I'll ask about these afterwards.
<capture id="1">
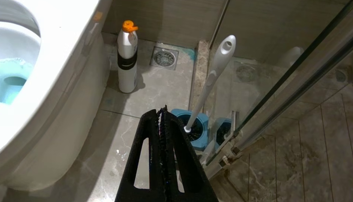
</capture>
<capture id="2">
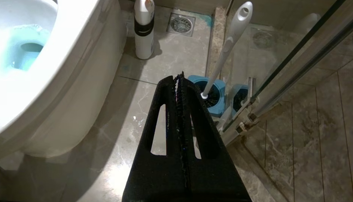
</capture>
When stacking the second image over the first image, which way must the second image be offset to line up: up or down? down
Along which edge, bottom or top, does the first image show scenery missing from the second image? top
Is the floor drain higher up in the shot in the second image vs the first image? yes
